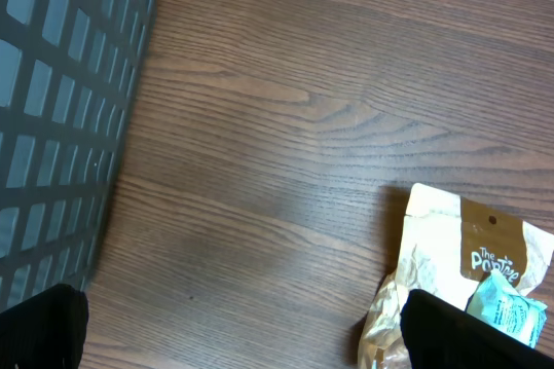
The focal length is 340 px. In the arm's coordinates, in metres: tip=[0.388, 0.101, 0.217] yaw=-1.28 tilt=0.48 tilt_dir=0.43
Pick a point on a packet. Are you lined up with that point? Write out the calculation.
Packet: pixel (512, 312)
Spot straight below the gripper: (255, 225)
Gap right in the image: about 0.187 m
Gap up in the image: about -0.052 m
Image right, in the arm's axes = (cos(yaw), sin(yaw)) = (cos(-1.28), sin(-1.28)) = (0.287, -0.958)
Image up, in the arm's axes = (-sin(yaw), cos(yaw)) = (0.958, 0.287)
Move = gap right * image right + gap up * image up = 0.187 * (0.287, -0.958) + (-0.052) * (0.958, 0.287) = (0.004, -0.194) m
New position = tip + move = (0.388, 0.101) + (0.004, -0.194) = (0.392, -0.093) m
Length of the move = sqrt(0.004^2 + (-0.194)^2) = 0.194 m
Lined up (within 0.02 m)? 0.194 >= 0.02, so no
